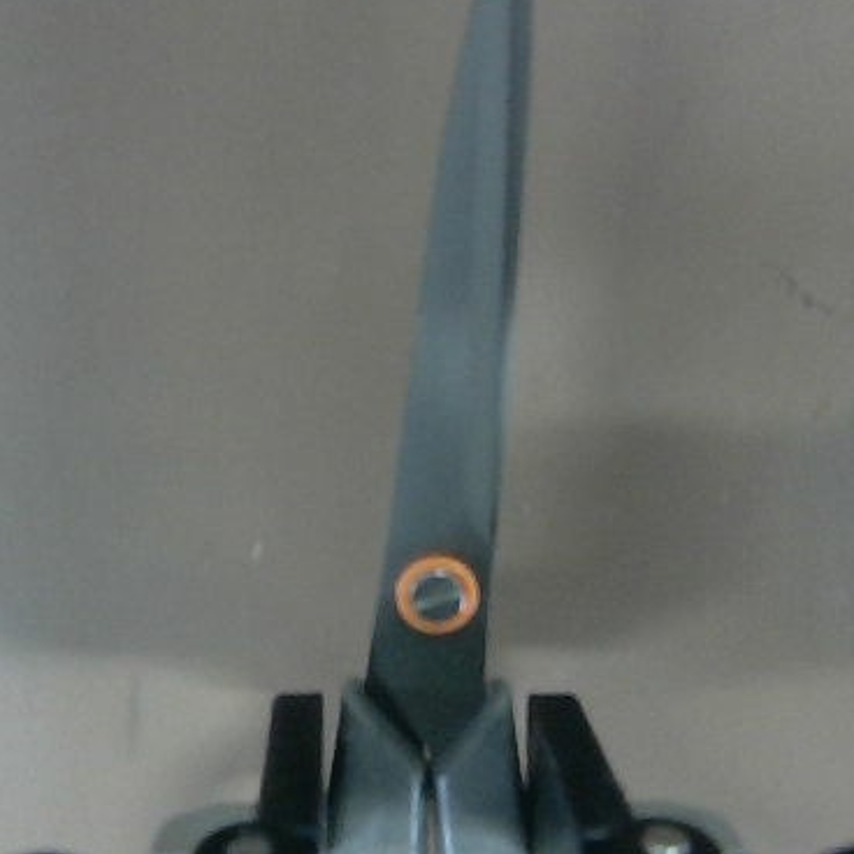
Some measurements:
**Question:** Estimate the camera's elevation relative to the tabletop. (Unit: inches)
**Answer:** 6.4

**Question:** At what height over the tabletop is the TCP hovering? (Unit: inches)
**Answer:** 1.0

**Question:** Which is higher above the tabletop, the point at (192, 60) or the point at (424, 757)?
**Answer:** point at (424, 757)

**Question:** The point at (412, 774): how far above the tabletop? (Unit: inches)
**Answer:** 1.8

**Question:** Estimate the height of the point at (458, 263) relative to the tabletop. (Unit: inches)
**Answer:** 0.9

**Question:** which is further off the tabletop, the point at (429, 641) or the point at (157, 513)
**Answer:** point at (429, 641)

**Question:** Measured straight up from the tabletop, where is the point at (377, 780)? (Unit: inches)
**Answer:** 1.8

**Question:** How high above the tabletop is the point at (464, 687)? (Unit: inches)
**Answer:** 1.6

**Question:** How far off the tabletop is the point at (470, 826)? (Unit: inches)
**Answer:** 1.9

